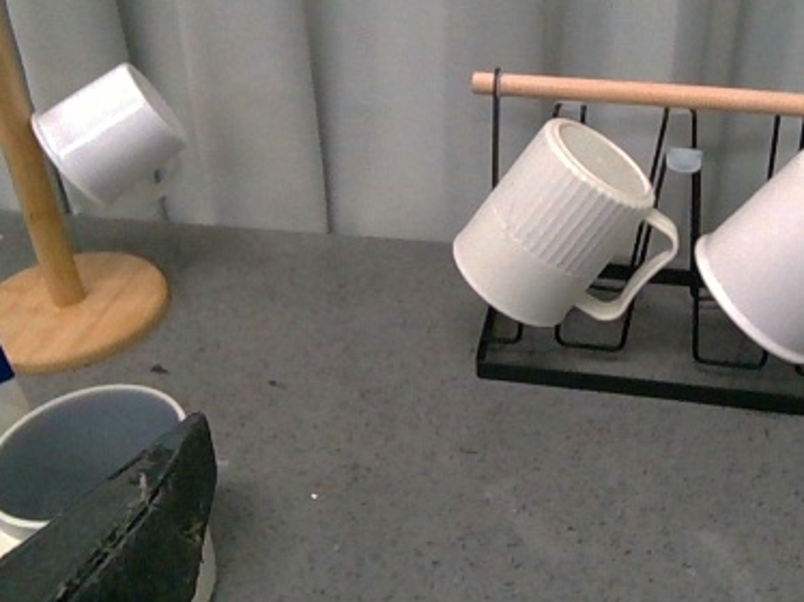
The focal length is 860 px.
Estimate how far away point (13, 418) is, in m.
0.389
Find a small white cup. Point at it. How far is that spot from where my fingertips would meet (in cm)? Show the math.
Where the fingertips would meet: at (545, 437), depth ~ 10.0 cm
Small white cup: at (112, 132), depth ~ 52.3 cm
Forward = object depth - fingertip depth = 52.3 - 10.0 = 42.3 cm
Right of the fingertips ~ -23.2 cm
Down from the fingertips ~ -9.2 cm
Distance = sqrt(forward**2 + right**2 + down**2) = sqrt(42.3**2 + (-23.2)**2 + (-9.2)**2) = 49.1 cm
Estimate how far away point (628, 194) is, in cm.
46.7
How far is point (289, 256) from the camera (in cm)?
67.2
